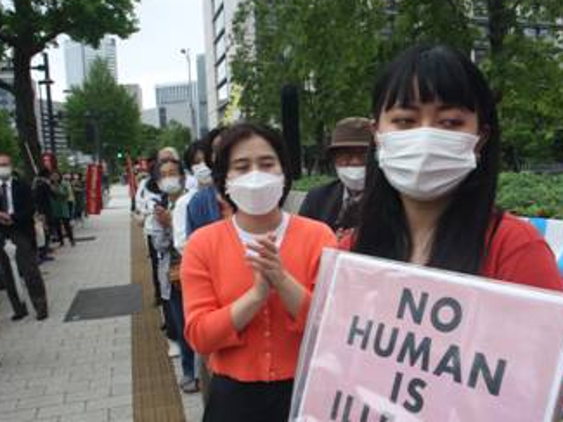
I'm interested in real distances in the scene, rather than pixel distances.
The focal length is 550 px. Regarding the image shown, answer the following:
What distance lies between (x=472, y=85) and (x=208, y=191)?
2.84 meters

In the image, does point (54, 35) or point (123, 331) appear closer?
point (123, 331)

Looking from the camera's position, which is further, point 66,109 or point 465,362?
point 66,109

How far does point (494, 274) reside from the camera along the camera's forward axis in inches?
49.1

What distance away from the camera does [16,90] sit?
19579 mm

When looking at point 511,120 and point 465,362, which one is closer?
point 465,362

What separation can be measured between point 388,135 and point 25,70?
2134cm

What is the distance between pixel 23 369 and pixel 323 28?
29.1 ft

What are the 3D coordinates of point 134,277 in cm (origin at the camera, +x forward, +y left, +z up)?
(1091, 283, -132)

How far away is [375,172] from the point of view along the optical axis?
5.11ft

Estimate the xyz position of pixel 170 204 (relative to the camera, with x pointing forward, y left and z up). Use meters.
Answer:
(6.36, 1.23, 0.05)

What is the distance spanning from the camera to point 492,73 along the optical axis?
9792 millimetres

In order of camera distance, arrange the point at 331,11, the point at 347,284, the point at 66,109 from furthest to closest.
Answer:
the point at 66,109, the point at 331,11, the point at 347,284

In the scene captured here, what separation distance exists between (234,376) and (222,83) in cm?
7845

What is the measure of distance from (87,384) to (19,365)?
43.4 inches

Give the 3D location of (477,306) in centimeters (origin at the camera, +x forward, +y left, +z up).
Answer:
(110, -40, -20)

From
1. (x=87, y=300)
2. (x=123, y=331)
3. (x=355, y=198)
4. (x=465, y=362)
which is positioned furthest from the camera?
(x=87, y=300)

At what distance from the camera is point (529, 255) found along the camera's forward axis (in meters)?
1.22

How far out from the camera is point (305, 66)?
13.1m

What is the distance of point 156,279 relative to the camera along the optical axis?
7445 mm

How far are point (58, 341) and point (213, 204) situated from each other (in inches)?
161

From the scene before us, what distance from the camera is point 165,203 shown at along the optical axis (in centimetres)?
643

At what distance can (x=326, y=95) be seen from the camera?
16783 millimetres
